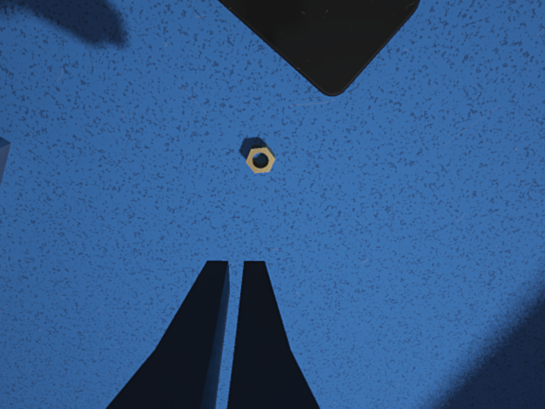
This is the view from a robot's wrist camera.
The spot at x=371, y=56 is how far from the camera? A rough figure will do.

200 mm.

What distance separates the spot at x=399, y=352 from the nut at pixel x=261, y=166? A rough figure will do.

211 mm.

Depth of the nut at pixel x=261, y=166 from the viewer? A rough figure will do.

233 mm.

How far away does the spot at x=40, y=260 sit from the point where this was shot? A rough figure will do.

273 mm.

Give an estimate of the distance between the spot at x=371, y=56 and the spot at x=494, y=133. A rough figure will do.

96 mm.

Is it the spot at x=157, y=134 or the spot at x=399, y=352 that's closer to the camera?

The spot at x=157, y=134.

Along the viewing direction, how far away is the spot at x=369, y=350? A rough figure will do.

318 mm.

